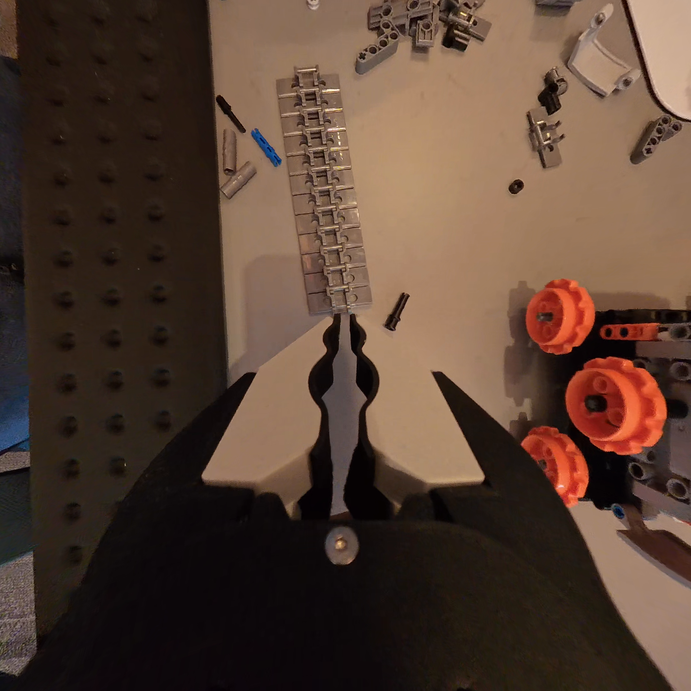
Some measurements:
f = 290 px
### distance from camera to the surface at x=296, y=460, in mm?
Approx. 67 mm

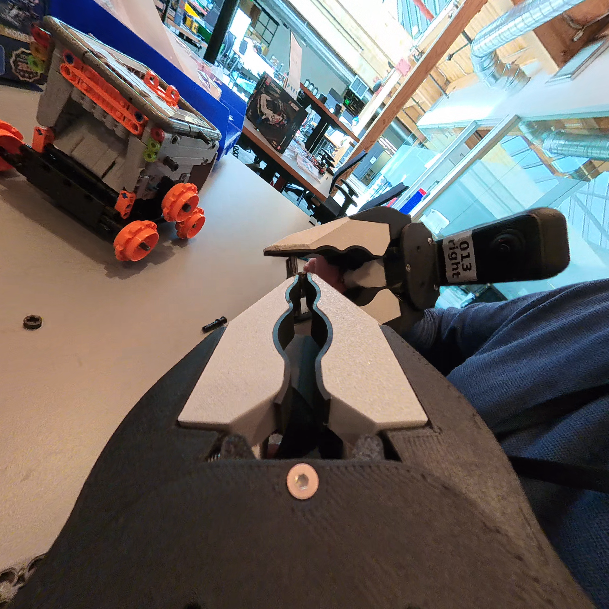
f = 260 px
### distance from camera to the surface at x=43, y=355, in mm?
Approx. 144 mm

